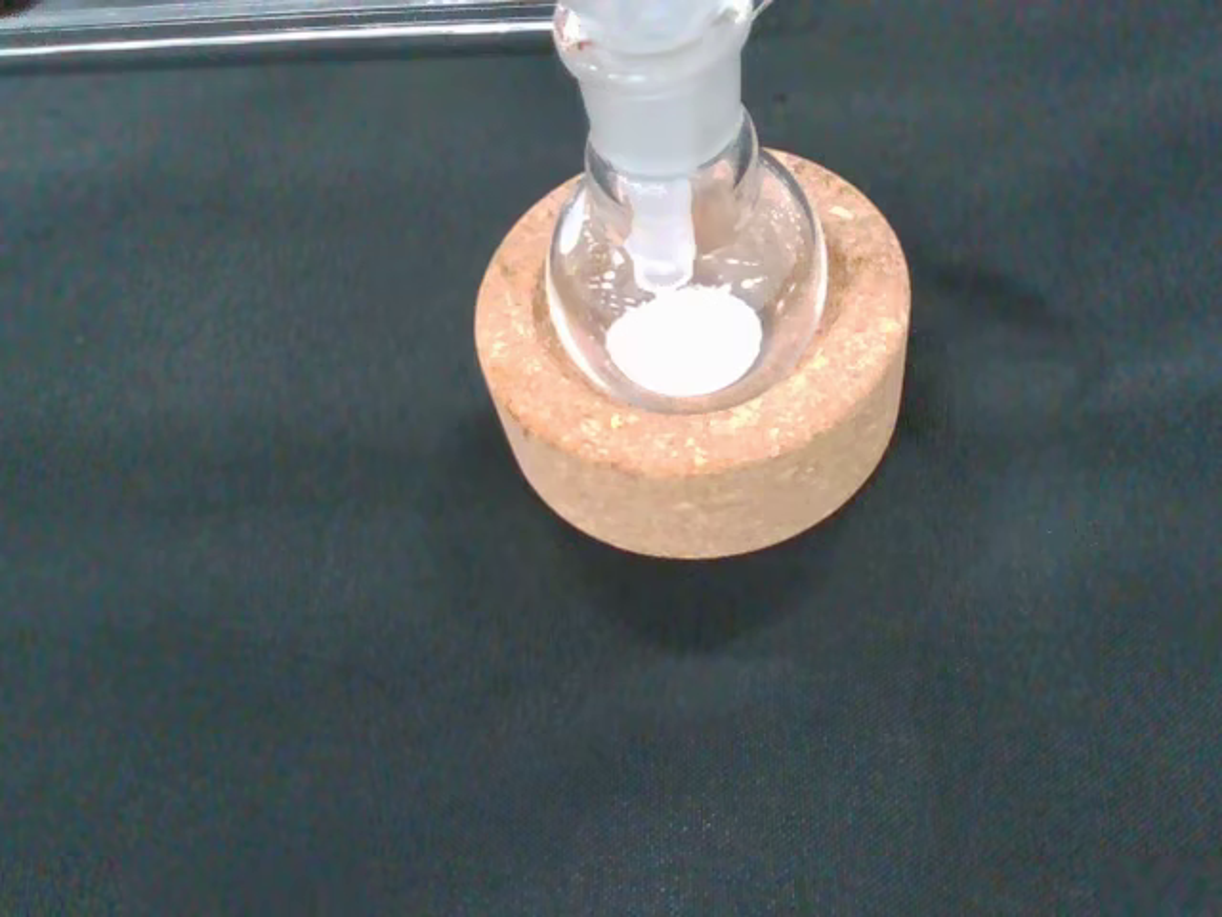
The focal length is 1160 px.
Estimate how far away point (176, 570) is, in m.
0.222
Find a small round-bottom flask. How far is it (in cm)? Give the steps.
Position in the image: (690, 253)
Edge pixels: (564, 206), (808, 206)
Span in pixels = 808 − 564 = 244 px
Actual span ≈ 4.2 cm
Depth = focal length × actual span ÷ span in pixels = 1160 × 4.2 ÷ 244 = 20.0 cm
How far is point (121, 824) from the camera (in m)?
0.195
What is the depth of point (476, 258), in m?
0.257
